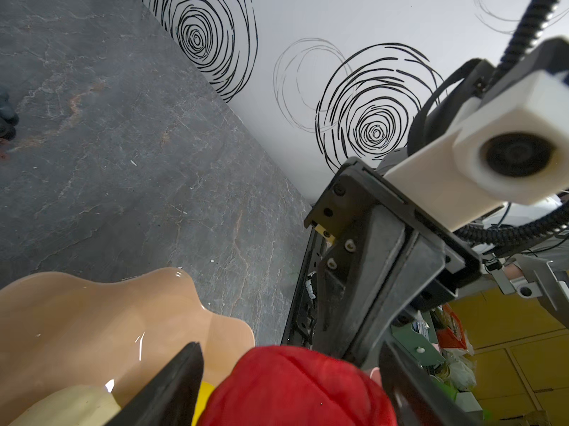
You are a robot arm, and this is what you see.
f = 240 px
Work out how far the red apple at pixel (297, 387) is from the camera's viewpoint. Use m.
0.071 m
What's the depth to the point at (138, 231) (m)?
0.293 m
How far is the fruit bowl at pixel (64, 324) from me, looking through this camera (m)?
0.181 m
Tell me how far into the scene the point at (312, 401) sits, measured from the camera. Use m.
0.068 m
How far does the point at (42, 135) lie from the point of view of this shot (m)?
0.269 m
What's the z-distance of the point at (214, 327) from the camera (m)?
0.252 m
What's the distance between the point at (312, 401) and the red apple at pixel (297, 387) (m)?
0.005 m
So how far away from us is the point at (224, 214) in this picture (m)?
0.411 m
